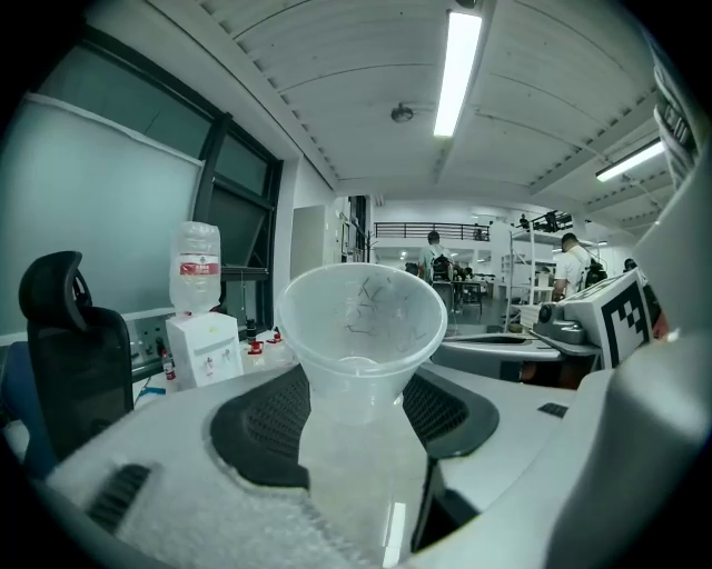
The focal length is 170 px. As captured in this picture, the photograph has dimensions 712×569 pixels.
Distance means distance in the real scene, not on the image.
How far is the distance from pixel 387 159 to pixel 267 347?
9.536 feet

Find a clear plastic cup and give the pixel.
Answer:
[362,328]

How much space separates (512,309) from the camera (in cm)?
233.3

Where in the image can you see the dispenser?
(203, 346)

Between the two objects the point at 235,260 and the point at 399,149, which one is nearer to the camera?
the point at 235,260

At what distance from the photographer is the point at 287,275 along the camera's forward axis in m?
1.833

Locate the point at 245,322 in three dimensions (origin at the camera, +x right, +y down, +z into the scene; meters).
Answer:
(-1.479, 0.555, 1.968)

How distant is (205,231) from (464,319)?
12.368 ft

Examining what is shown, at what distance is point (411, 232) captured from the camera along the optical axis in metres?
5.606

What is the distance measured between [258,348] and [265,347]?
8.9 cm

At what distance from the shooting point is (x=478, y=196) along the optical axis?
2.368 meters

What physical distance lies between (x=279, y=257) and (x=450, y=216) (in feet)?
19.204

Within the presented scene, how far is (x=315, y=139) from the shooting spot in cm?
181.6

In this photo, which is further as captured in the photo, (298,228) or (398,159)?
(398,159)

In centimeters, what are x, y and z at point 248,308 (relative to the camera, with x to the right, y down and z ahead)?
(-139.9, 35.2, 195.2)

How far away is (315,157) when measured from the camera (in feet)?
6.736

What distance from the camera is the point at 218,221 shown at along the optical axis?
1297 millimetres

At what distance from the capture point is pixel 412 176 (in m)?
2.626

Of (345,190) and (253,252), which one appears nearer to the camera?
(253,252)
